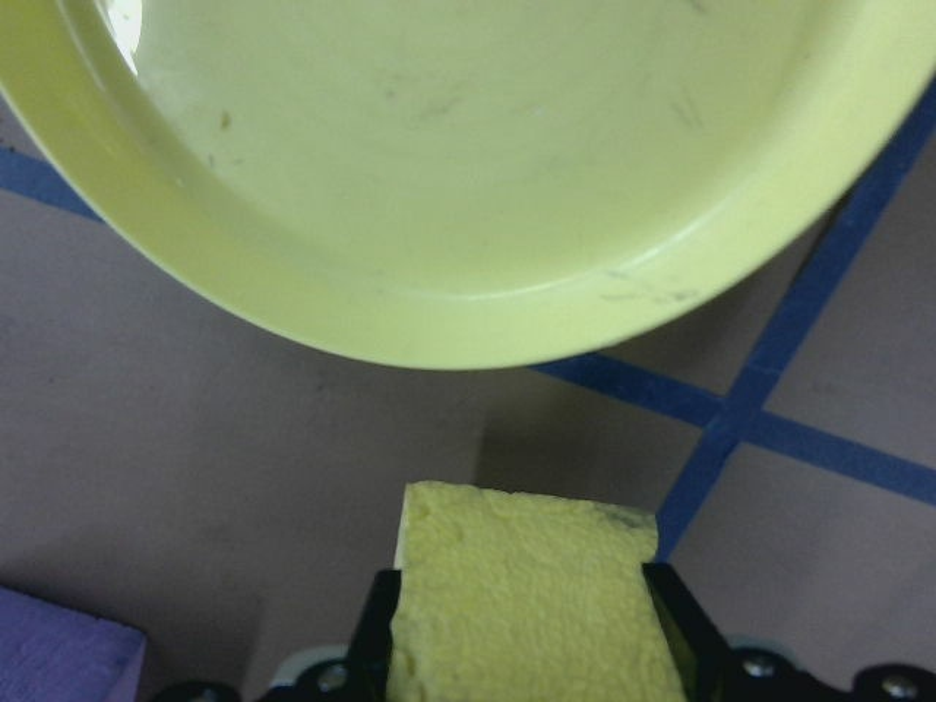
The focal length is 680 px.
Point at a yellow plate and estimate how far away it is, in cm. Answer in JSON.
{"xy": [427, 183], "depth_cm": 14.9}
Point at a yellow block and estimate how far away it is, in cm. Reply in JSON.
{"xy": [524, 598], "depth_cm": 12.6}
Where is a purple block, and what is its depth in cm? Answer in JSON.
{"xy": [60, 654], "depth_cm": 20.2}
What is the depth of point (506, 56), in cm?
13.8
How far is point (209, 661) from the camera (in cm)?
22.3
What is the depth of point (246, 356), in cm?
17.4
